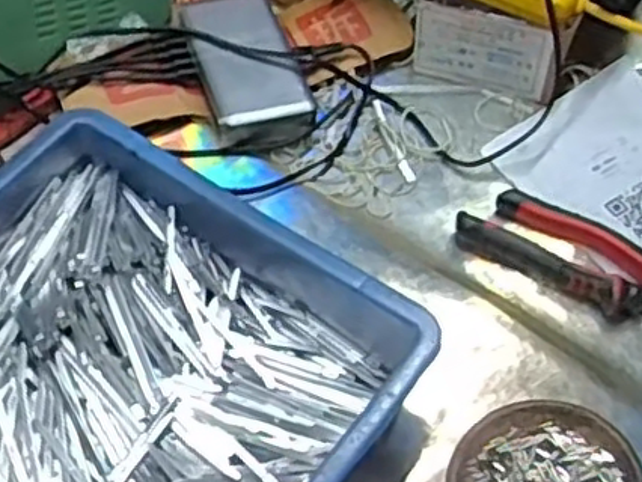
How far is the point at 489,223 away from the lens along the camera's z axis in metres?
0.614

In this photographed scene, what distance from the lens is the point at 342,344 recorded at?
1.815 feet

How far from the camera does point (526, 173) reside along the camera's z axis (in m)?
0.660

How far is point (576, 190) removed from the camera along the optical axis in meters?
0.651

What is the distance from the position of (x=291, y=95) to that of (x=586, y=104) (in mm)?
226

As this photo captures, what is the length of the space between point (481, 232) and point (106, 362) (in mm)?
266

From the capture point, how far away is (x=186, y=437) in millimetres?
497

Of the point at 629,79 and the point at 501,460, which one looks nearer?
the point at 501,460

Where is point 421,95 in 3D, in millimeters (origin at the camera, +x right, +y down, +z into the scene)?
(78, -112, 703)

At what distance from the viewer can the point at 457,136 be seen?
0.680 m

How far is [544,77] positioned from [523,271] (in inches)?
6.33

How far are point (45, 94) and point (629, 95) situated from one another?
439 mm

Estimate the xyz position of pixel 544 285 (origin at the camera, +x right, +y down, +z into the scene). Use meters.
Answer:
(0.153, 0.030, 0.599)

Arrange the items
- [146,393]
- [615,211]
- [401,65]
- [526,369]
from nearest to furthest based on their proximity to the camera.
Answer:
[146,393]
[526,369]
[615,211]
[401,65]

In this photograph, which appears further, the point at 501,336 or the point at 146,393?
the point at 501,336

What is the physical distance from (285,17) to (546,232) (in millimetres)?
281

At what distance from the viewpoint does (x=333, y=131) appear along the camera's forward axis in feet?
2.241

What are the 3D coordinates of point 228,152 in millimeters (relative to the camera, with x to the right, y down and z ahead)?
(-68, -64, 670)

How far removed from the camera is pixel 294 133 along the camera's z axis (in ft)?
2.189

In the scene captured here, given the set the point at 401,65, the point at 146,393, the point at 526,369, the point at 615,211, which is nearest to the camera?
the point at 146,393

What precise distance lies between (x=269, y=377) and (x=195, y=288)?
0.244 ft

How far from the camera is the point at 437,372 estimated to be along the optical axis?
1.903 ft
